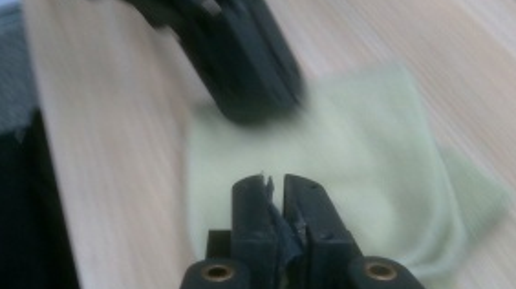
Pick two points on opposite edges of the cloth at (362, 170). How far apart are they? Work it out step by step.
Real span ≈ 11.6 cm
Edges: (188, 140), (507, 196)
Span in pixels = √((507 − 188)² + (196 − 140)²) = 324 px
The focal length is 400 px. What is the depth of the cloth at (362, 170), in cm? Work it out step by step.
Distance from the camera = focal length × real span / span in pixels = 400 × 11.6 / 324 = 14.3 cm
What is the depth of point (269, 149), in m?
0.151
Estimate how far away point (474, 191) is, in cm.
13.9
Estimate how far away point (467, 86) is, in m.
0.161
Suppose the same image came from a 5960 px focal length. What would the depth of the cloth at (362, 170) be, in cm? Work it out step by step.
Distance from the camera = focal length × real span / span in pixels = 5960 × 11.6 / 324 = 213.4 cm
